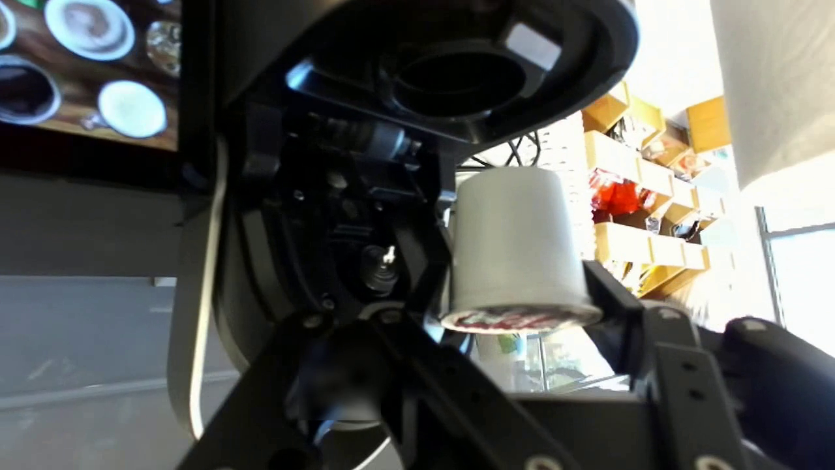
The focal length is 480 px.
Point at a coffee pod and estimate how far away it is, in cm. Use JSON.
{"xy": [520, 294], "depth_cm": 13.3}
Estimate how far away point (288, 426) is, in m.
0.085
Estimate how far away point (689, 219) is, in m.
1.122
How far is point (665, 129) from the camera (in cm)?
99.0
